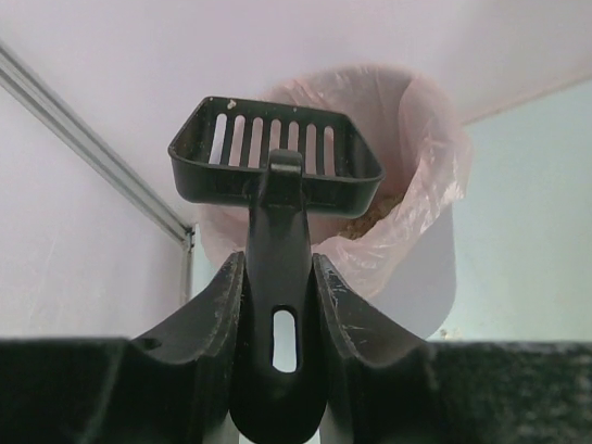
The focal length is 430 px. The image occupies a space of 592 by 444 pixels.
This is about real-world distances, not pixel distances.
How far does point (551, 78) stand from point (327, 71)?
0.426 m

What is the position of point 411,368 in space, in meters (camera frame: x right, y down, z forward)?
(0.011, 0.014, 0.040)

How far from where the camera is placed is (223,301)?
10.5 centimetres

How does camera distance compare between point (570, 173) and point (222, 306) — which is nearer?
point (222, 306)

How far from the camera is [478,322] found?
51.3 cm

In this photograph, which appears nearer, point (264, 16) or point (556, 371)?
point (556, 371)

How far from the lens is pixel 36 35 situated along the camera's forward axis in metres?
0.511

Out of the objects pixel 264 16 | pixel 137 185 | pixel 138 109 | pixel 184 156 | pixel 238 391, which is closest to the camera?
pixel 238 391

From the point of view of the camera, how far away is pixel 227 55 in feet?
1.856

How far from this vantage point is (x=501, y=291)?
20.56 inches

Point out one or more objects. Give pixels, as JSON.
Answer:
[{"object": "black slotted scoop", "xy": [261, 182]}]

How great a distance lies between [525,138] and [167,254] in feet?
2.054

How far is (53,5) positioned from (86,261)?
328mm

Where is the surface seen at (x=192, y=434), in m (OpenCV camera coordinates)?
(-0.014, 0.029, 0.057)

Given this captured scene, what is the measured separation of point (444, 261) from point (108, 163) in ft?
1.723

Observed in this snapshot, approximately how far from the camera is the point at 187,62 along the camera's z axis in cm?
56.5

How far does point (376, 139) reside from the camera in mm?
469

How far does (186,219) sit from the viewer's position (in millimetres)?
817
